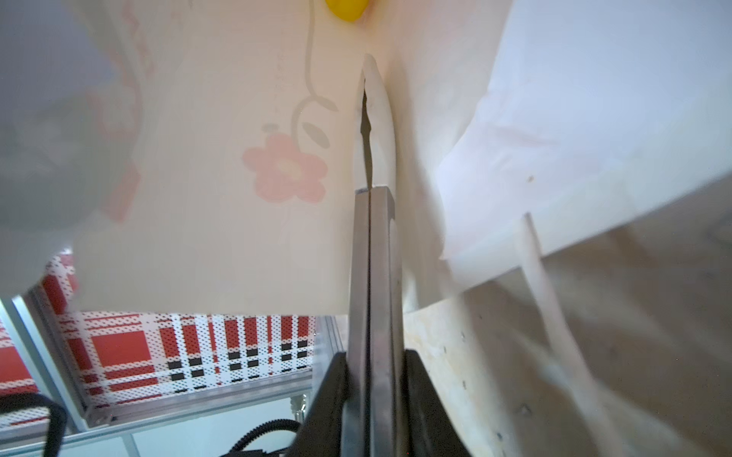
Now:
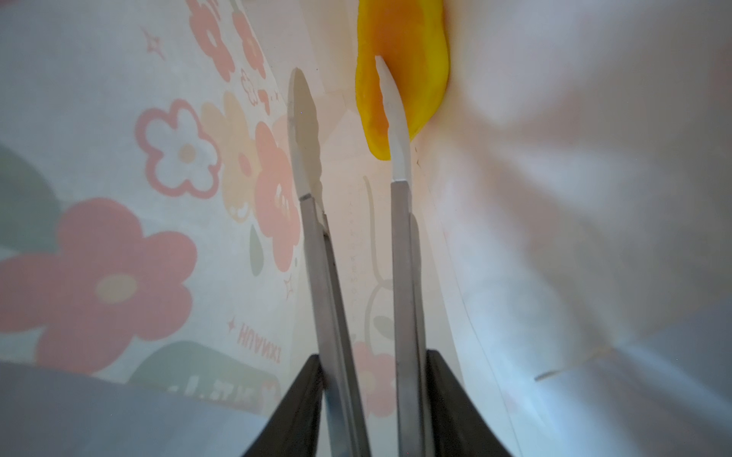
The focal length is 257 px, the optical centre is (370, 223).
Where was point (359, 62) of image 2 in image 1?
out of view
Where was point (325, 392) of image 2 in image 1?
moved
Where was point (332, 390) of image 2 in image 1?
moved
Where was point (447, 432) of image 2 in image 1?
on the gripper
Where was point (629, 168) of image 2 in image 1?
out of view
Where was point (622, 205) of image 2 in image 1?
out of view
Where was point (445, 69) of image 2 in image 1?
out of view
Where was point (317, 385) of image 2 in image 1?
on the gripper
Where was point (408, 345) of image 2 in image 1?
moved
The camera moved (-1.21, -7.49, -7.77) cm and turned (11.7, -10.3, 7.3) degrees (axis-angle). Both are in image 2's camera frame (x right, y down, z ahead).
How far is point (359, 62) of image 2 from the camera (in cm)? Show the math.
Same point in image 1: out of view, so can't triangulate
Depth by eye ≈ 16.5 cm
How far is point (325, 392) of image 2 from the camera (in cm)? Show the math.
Same point in image 1: it moved, so can't triangulate
Depth by eye ≈ 8.2 cm
